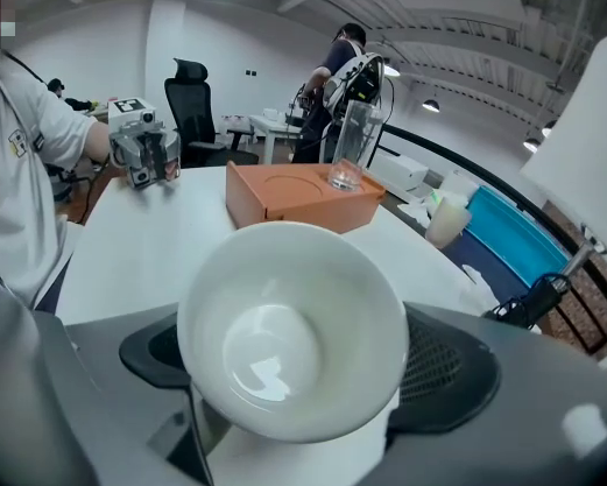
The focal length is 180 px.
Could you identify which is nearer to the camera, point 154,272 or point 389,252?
point 154,272

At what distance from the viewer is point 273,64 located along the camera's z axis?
2410 mm

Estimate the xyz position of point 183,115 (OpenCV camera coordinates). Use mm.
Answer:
(-816, -835, 850)

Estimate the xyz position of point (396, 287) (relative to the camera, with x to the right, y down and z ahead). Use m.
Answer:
(0.135, 0.067, 0.241)

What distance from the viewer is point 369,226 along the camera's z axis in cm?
34.5

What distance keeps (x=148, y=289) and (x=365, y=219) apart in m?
0.348

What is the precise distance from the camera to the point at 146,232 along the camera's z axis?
0.202 m

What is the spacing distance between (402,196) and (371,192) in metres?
0.316

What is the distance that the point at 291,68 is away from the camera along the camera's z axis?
8.551 feet

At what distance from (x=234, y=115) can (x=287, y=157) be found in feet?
4.652

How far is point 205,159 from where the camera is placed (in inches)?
37.87

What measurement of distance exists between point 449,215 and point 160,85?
3862 millimetres

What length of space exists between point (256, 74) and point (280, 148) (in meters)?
1.626

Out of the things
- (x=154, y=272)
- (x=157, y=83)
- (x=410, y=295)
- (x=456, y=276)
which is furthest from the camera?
(x=157, y=83)

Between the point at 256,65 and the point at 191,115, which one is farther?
the point at 256,65

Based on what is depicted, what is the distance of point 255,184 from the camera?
0.709ft

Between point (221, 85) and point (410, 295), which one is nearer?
point (410, 295)

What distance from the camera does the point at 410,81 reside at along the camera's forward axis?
311.9 centimetres

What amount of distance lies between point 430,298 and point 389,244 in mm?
120

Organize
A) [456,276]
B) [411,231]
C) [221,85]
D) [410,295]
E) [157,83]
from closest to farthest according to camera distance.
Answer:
[410,295] → [456,276] → [411,231] → [157,83] → [221,85]

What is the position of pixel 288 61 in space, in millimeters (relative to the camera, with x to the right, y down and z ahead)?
(-279, -3675, 2459)

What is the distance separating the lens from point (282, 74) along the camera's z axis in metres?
2.632

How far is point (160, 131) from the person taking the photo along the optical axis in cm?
21.4
